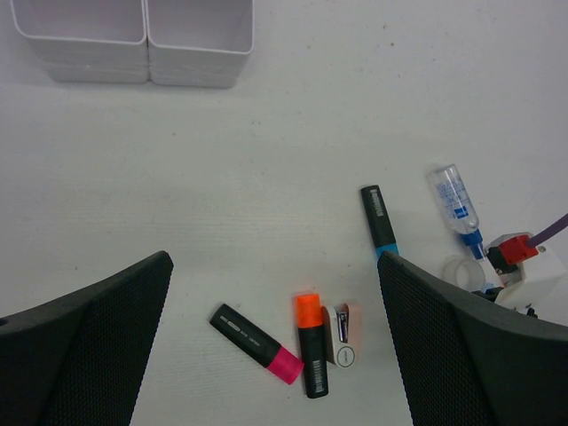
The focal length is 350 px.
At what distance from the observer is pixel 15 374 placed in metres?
0.070

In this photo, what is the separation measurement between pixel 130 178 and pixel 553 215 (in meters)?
0.597

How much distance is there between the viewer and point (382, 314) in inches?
16.04

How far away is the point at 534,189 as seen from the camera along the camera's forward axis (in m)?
0.524

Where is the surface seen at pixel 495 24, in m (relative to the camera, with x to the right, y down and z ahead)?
(0.333, -0.309, 0.552)

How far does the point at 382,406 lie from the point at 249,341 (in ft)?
0.588

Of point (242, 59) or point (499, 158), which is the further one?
point (499, 158)

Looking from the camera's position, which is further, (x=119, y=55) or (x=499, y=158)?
(x=499, y=158)

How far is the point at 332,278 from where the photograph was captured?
1.291ft

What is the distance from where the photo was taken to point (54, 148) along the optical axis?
0.322 metres

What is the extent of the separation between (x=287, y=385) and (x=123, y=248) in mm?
217

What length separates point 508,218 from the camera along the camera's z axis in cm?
49.7

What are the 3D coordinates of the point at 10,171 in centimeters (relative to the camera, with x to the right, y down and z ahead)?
(-25.2, -4.0, 30.8)

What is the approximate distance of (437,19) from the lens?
512 millimetres

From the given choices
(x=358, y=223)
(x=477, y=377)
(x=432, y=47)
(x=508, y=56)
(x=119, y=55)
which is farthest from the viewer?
(x=508, y=56)

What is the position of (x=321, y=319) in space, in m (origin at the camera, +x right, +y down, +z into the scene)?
(0.034, 0.109, 0.366)

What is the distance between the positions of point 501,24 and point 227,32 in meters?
0.476

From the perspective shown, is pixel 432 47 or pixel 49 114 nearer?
pixel 49 114

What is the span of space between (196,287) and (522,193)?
0.484m

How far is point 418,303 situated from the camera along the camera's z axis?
11.0cm

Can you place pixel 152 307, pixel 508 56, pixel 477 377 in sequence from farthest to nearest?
pixel 508 56 → pixel 152 307 → pixel 477 377

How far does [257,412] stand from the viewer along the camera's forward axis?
34.6cm

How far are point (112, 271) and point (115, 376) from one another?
0.246 meters
